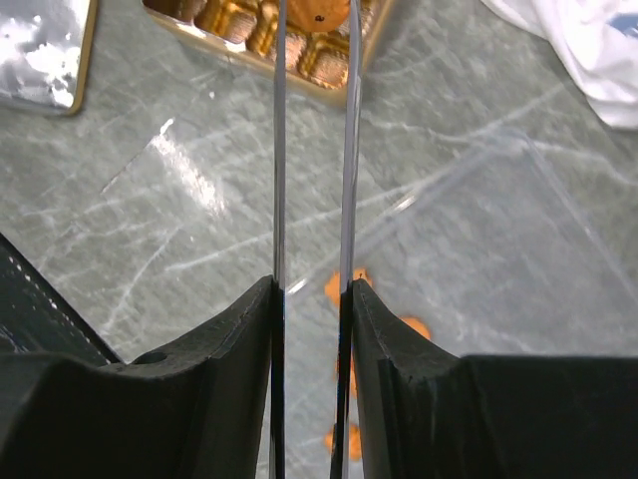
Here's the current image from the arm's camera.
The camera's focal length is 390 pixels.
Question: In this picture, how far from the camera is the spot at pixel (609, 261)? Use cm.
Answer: It's roughly 36.0 cm from the lens.

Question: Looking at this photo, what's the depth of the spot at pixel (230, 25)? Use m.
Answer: 0.338 m.

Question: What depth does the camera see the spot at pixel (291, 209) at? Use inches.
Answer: I'd estimate 14.6 in.

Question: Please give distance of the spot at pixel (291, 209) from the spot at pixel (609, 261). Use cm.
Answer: It's about 30.0 cm.

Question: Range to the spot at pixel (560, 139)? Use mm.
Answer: Close to 348 mm.

